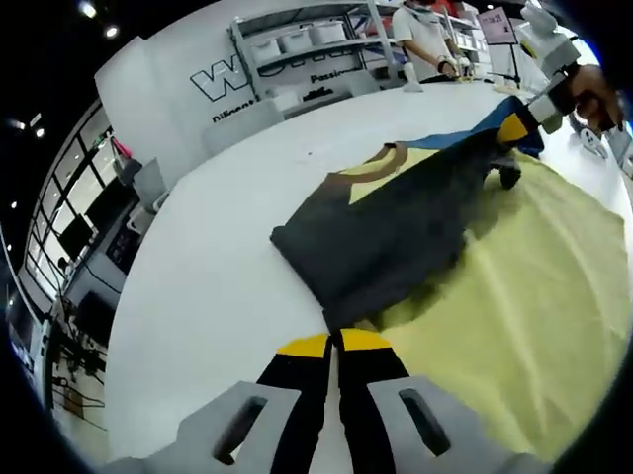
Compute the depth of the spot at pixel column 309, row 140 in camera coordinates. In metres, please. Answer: 0.461m
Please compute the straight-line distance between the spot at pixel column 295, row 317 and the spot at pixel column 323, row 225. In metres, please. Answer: 0.088m
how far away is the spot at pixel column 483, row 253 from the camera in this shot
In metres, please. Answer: 0.128m
